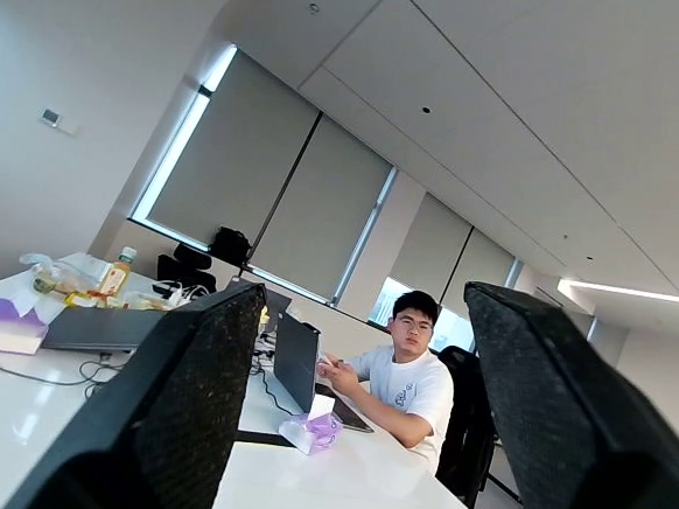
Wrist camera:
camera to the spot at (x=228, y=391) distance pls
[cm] Roughly 8.0 cm.
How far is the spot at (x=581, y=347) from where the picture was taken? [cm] I'd estimate 6.0 cm.
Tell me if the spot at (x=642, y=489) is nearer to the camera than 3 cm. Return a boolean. false
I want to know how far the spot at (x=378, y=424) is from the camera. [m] It's 1.166 m away.
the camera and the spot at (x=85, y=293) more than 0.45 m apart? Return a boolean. true
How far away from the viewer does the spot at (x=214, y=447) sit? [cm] The spot at (x=214, y=447) sits about 7.3 cm away.
